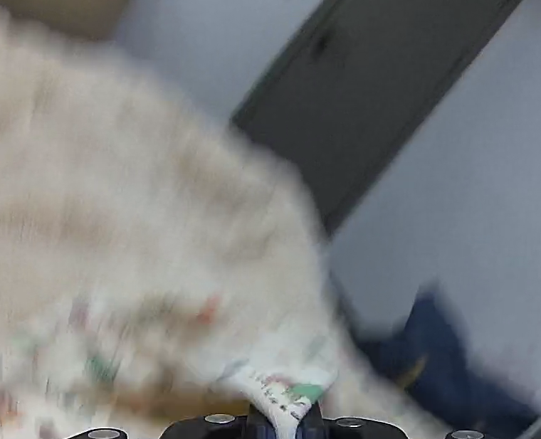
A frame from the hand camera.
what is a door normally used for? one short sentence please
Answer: a door is used to get in and out of a room or to close it off.
The spot at pixel (106, 48) vs the grey door near (372, 52), which is nearer the lens?
Answer: The spot at pixel (106, 48)
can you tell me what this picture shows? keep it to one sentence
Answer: it's a blurry, tilted view of a fluffy cream blanket with some patterned fabric held in a gripper, and a dark grey door in a pale wall behind.
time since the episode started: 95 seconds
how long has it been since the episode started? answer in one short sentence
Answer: it has been 95 seconds since the episode started.
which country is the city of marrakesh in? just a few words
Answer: it's in morocco
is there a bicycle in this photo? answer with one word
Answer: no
